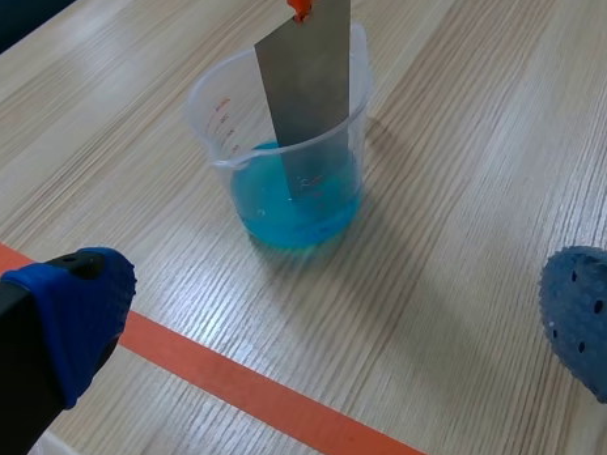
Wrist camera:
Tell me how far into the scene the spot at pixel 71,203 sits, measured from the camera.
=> 35.6 cm
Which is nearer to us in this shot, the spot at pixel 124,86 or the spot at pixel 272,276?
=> the spot at pixel 272,276
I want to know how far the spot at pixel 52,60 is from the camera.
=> 49.4 cm
